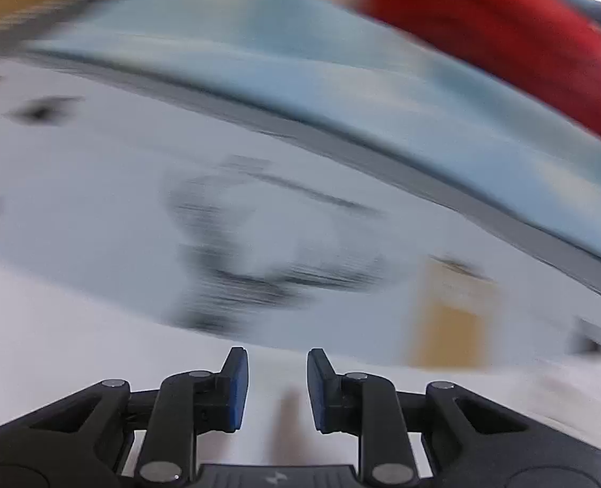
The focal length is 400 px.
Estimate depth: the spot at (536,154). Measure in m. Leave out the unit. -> 0.455
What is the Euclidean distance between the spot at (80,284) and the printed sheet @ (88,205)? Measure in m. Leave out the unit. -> 0.074
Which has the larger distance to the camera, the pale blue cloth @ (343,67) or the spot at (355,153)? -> pale blue cloth @ (343,67)
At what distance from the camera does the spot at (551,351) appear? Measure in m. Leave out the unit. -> 0.267
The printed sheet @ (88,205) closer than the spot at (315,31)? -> yes
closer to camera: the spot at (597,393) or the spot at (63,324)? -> spot at (63,324)
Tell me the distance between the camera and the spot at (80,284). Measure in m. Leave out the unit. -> 0.218
